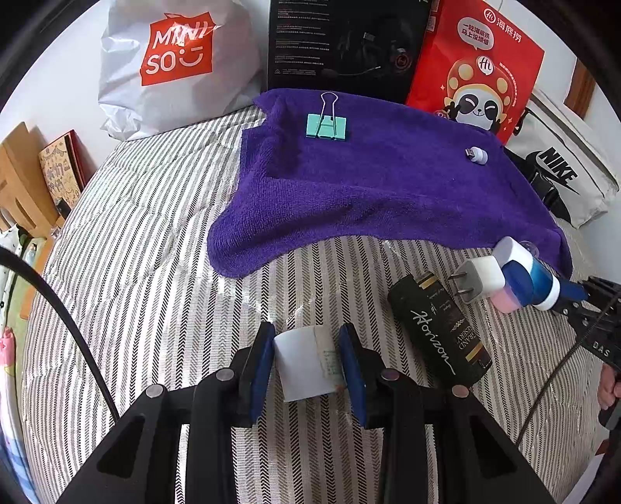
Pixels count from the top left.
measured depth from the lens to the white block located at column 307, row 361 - 9.3 centimetres
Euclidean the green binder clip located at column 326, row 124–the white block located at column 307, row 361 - 22.6 centimetres
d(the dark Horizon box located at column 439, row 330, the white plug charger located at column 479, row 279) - 4.7 centimetres
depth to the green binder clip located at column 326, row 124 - 21.6 centimetres
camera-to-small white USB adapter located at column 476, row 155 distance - 23.9 centimetres
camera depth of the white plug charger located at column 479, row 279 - 12.5 centimetres
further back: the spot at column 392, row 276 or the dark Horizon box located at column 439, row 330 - The spot at column 392, row 276
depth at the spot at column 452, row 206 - 13.8 centimetres
